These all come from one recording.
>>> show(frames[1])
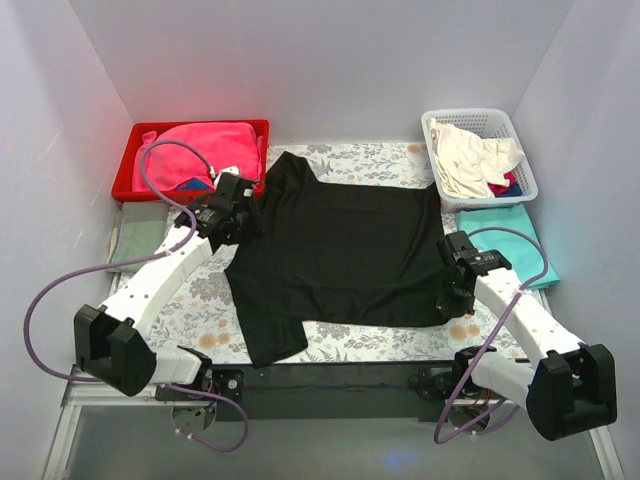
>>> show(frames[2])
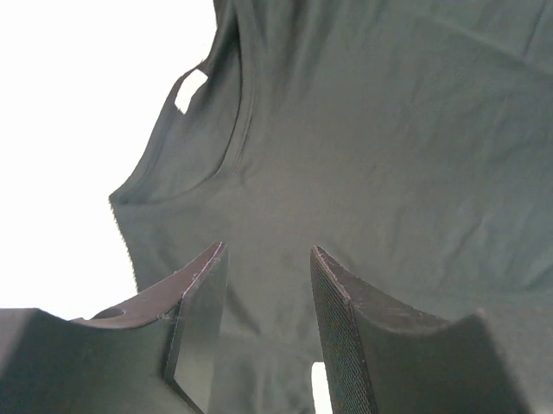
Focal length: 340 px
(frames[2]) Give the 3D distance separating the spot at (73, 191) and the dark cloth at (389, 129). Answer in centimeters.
Measured in 3D, the distance from the spot at (73, 191) to the dark cloth at (389, 129) is 28.3 cm.
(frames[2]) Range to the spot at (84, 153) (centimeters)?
The spot at (84, 153) sits 27.1 cm from the camera.
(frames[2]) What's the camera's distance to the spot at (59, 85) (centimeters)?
The spot at (59, 85) lies at roughly 25.8 cm from the camera.
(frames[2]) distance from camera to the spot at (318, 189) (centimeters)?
The scene depth at the spot at (318, 189) is 31.6 cm.
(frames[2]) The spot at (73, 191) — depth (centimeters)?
Along the camera's viewing axis, the spot at (73, 191) is 27.5 cm out.
